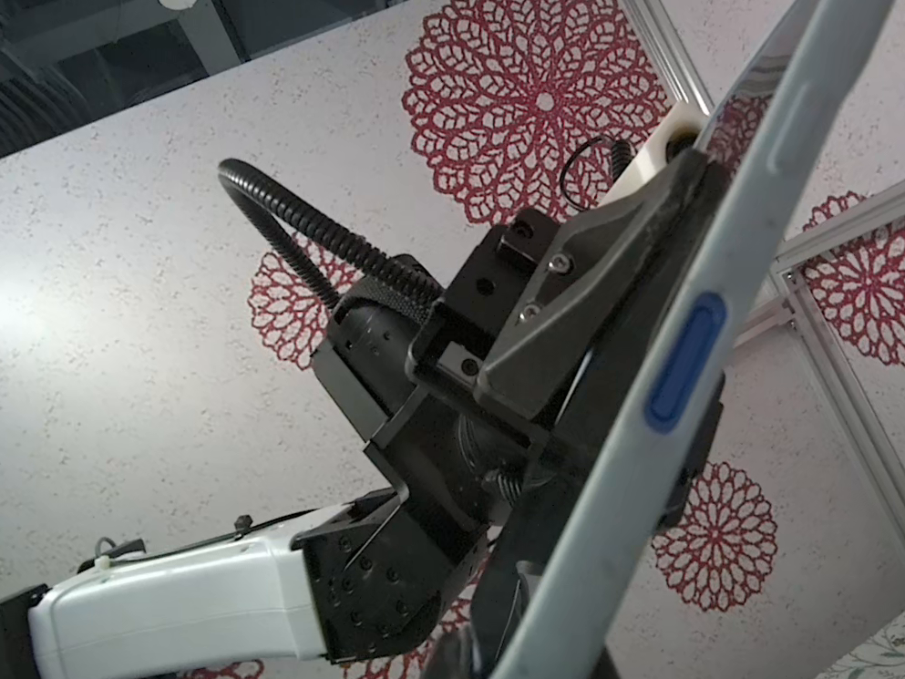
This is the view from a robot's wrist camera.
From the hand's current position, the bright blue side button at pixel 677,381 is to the right.
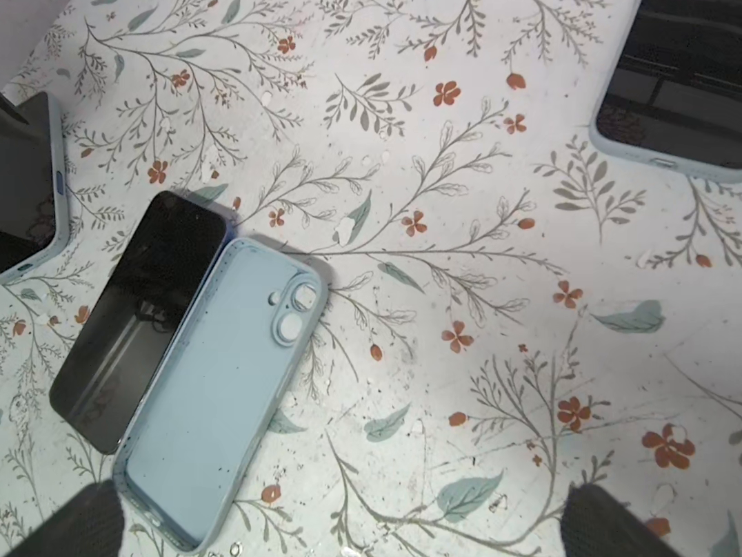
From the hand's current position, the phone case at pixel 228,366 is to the left.
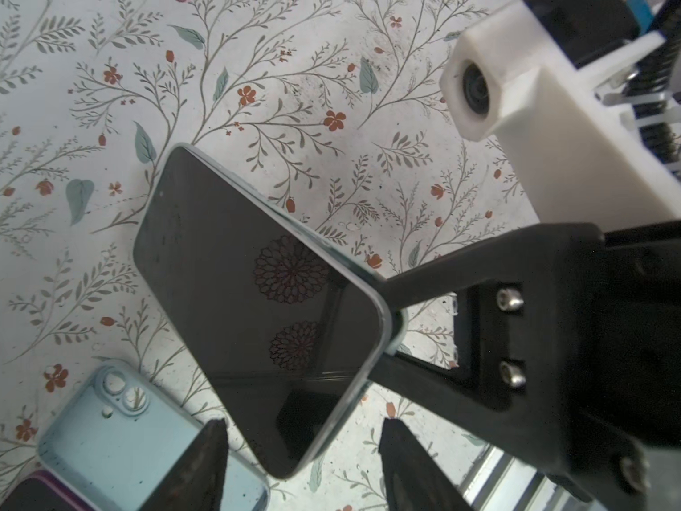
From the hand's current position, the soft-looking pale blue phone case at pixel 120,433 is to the left.
